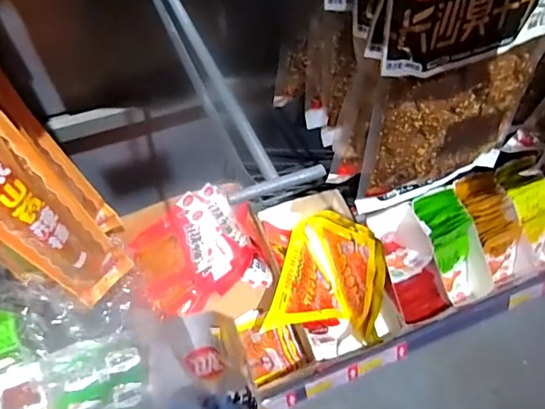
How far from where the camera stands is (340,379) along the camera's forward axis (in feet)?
2.514

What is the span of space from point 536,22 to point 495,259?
1.422ft

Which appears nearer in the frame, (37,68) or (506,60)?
(506,60)

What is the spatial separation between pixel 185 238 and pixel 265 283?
161 mm

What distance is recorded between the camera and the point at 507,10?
0.423m

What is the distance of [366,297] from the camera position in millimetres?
731

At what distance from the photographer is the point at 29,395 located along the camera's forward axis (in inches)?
27.21

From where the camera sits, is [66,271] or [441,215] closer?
[66,271]

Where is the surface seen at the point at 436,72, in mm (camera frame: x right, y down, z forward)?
(156, -126, 435)

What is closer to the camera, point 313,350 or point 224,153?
point 313,350

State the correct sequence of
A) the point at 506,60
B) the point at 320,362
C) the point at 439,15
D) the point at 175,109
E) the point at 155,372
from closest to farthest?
the point at 155,372 < the point at 439,15 < the point at 506,60 < the point at 175,109 < the point at 320,362

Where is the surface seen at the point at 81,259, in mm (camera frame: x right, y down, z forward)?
(-245, 70, 587)

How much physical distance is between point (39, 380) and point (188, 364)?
483mm

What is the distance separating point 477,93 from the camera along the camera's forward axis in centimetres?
47.7

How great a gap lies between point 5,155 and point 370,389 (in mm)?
717

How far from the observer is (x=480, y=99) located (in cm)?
48.8

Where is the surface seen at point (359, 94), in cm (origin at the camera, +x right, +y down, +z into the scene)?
(9.5, -12.0, 50.0)

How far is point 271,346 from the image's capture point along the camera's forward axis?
723 millimetres

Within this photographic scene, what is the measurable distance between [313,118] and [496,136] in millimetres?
238

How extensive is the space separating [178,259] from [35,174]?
1.056ft

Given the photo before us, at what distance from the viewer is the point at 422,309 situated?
2.393 feet

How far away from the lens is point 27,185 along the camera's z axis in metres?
0.470

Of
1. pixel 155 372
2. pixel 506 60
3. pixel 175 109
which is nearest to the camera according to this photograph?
pixel 155 372
